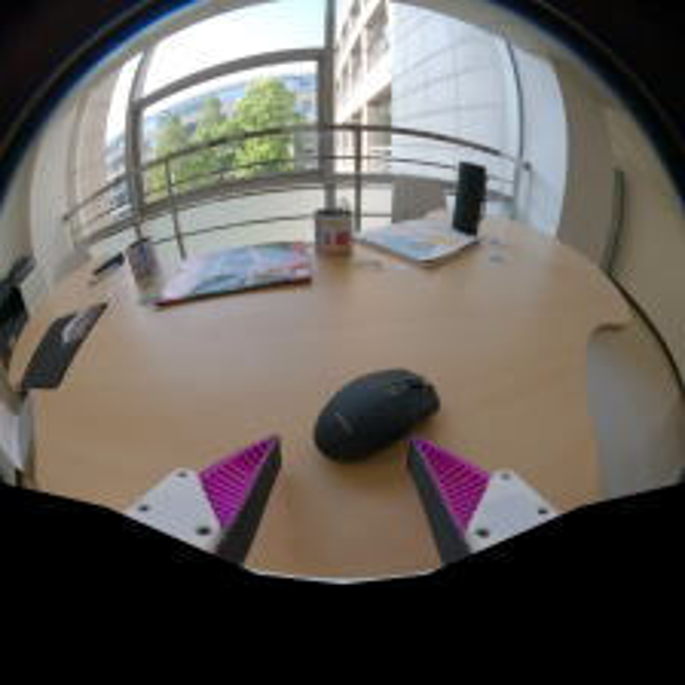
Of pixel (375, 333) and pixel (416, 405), pixel (416, 405) is higher.
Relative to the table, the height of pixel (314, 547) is 0 mm.
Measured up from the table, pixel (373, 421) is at 33 mm.
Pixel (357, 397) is 37 mm above the table.
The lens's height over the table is 199 mm.
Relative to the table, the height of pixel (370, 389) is 37 mm.
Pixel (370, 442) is 25 mm above the table.
